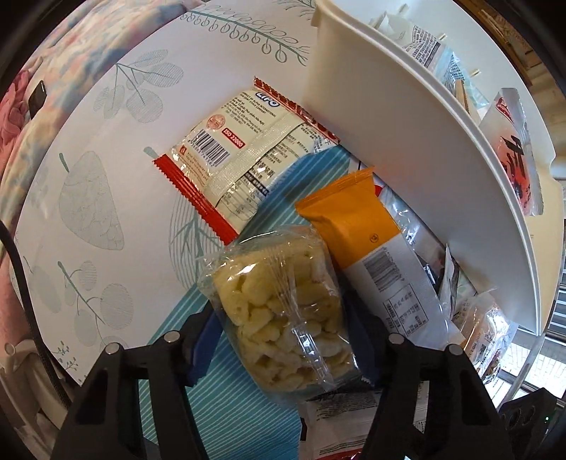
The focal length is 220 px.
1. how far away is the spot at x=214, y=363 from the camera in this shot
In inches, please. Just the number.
4.6
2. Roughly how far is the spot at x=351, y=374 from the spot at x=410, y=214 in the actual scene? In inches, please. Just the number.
4.3
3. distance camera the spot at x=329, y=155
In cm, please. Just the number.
12.8
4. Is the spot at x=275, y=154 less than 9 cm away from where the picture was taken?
No
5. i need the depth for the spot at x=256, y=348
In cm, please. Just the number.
9.2
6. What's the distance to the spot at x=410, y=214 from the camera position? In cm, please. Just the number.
13.2
